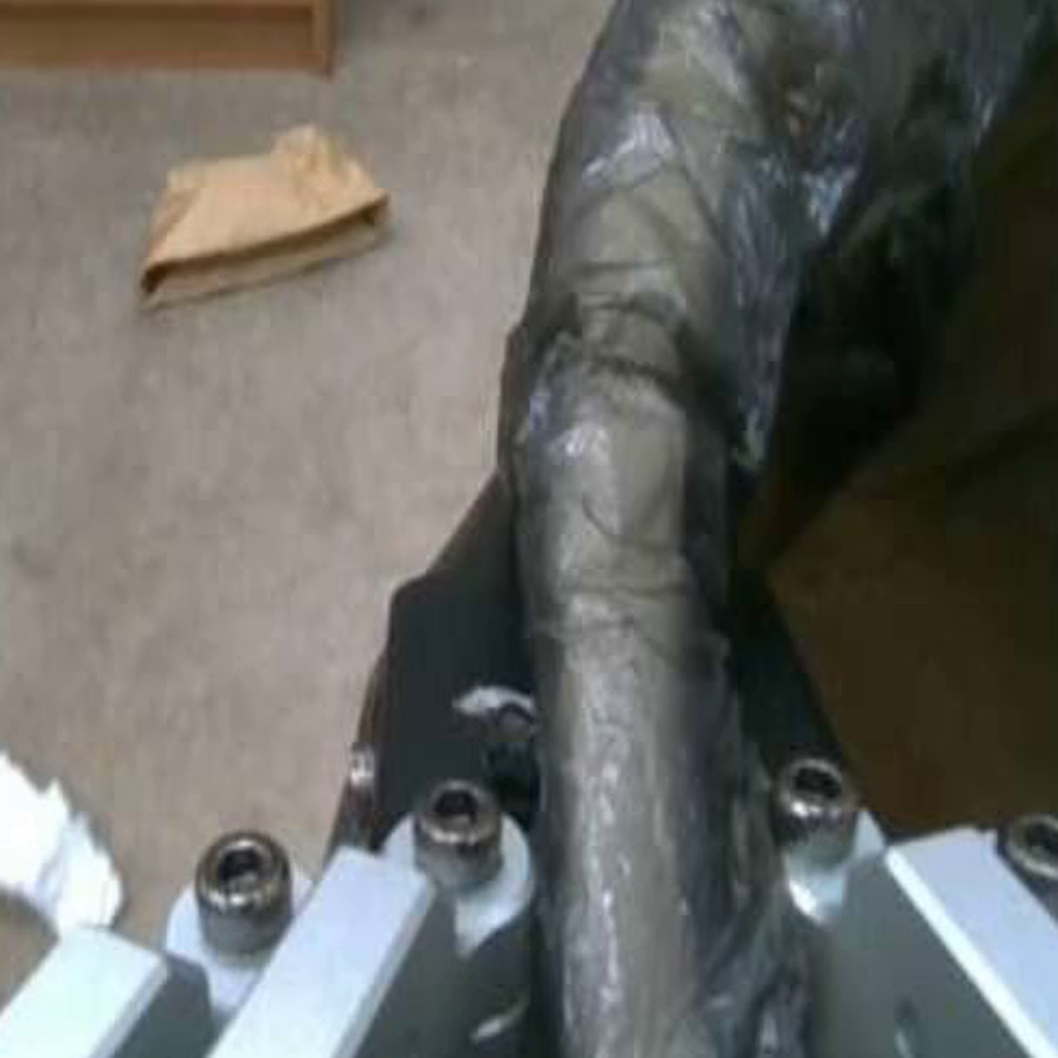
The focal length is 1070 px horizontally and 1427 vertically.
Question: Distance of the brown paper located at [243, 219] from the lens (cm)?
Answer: 82.0 cm or so.

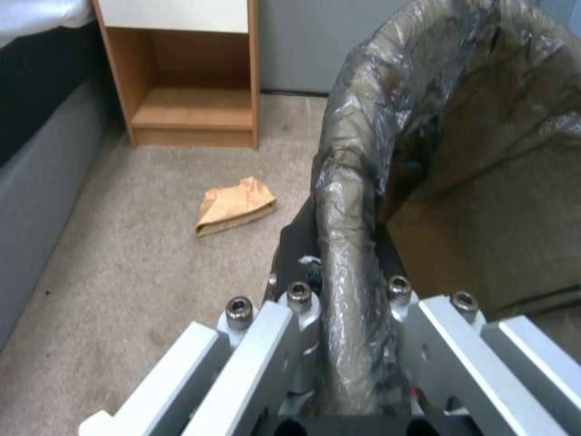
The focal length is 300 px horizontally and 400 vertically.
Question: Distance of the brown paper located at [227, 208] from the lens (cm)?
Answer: 70.9 cm or so.

